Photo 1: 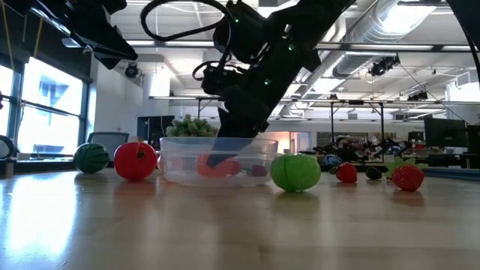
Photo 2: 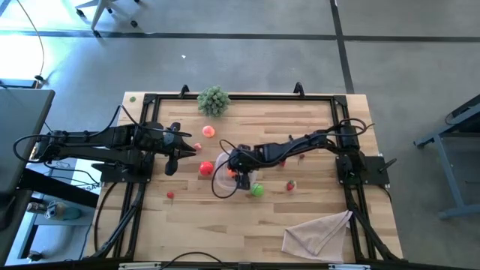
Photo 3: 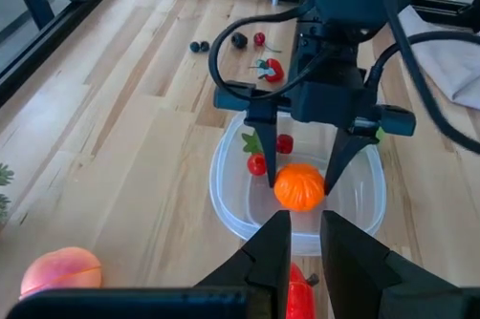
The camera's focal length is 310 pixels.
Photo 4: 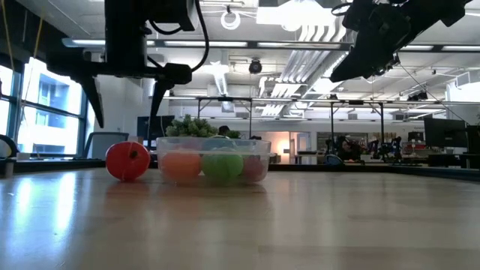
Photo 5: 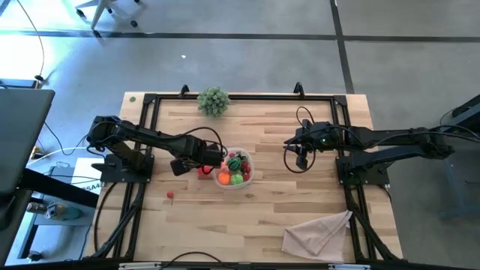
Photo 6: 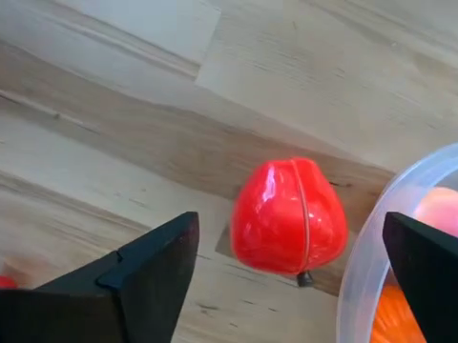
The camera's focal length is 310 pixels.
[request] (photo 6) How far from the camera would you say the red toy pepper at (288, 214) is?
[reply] 0.145 m
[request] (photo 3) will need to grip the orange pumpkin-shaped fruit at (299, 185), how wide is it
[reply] 0.050 m
